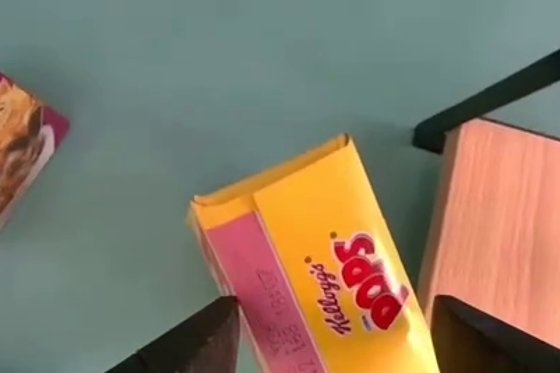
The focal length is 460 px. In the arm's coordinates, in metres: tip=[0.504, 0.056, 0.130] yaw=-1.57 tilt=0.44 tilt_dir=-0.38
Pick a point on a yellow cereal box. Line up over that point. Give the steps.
Yellow cereal box: pixel (300, 254)
Where the gripper would land: (351, 320)
Gap right in the image ≈ -0.013 m
Gap up in the image ≈ 0.016 m
Image right, in the arm's axes = (cos(yaw), sin(yaw)) = (cos(-1.57), sin(-1.57)) = (0.001, -1.000)
Image up, in the arm's axes = (-sin(yaw), cos(yaw)) = (1.000, 0.001)
Move = gap right × image right + gap up × image up = -0.013 × (0.001, -1.000) + 0.016 × (1.000, 0.001) = (0.016, 0.013) m
Target = tip + move = (0.504, 0.056) + (0.016, 0.013) = (0.520, 0.069) m
Length of the move = √(0.016² + 0.013²) = 0.021 m
Lined up before moving (within 0.02 m)? 0.021 ≥ 0.02, so no
